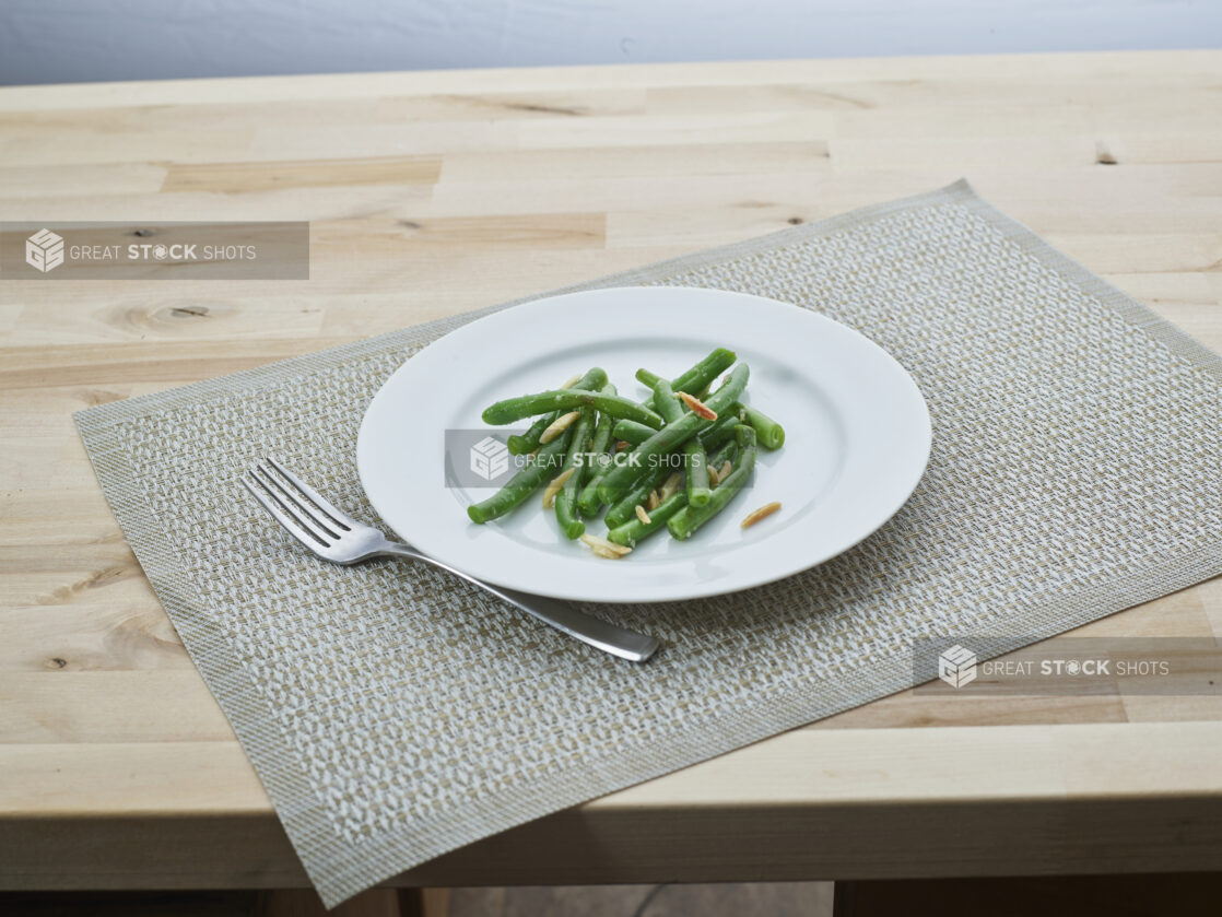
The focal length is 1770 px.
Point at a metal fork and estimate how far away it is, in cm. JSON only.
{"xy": [374, 544], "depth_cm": 75.2}
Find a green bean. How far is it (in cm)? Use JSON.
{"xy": [568, 404], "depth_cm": 78.5}
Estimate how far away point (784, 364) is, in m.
0.832
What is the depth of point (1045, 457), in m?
0.792
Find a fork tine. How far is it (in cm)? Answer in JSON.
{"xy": [314, 495], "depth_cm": 77.9}
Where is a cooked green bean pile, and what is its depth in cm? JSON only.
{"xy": [635, 453], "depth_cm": 75.7}
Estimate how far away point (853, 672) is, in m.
0.696
